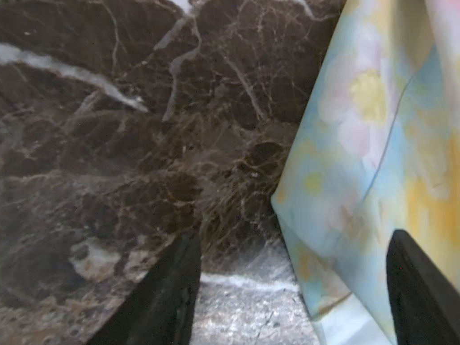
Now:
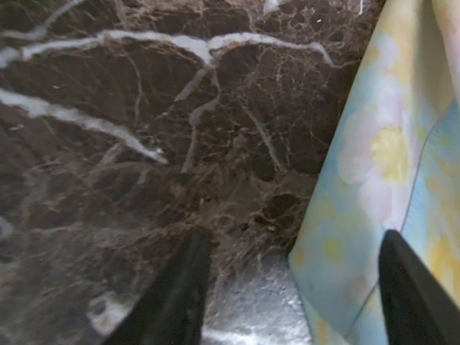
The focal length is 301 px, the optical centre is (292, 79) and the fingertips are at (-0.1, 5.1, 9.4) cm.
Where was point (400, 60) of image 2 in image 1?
[379, 9]
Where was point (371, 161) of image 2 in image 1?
[350, 102]
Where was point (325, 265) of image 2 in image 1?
[306, 199]
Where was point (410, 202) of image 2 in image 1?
[388, 142]
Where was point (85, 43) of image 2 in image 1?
out of view
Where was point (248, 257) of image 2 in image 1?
[232, 203]
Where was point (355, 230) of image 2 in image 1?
[334, 164]
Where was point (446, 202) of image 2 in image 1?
[423, 147]
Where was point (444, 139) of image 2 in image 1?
[422, 88]
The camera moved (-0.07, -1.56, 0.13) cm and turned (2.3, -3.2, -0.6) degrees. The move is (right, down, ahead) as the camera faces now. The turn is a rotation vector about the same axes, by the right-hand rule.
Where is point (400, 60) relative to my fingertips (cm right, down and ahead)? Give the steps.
Same point in image 1: (379, 9)
Lens distortion: small, but non-square pixels can throw off triangulation
Estimated depth ≈ 13.0 cm
Right of the camera = (x - centre x) · depth / focal length = (400 - 292) · 13.0 / 301 = 4.7 cm
Down from the camera = (y - centre y) · depth / focal length = (60 - 79) · 13.0 / 301 = -0.8 cm
Offset = (right, down, depth) - fingertips = (4.7, -0.8, 13.0) - (-0.1, 5.1, 9.4) = (4.8, -5.9, 3.6) cm
Would the fingertips close on that exact spot? no
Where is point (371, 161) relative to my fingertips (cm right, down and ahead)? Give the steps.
Same point in image 1: (350, 102)
Lens distortion: small, but non-square pixels can throw off triangulation
Estimated depth ≈ 10.9 cm
Right of the camera ≈ 2.9 cm
Down from the camera ≈ 2.8 cm
Offset = (right, down, depth) - fingertips = (2.9, 2.8, 10.9) - (-0.1, 5.1, 9.4) = (3.0, -2.3, 1.5) cm
Would the fingertips close on that exact spot? no
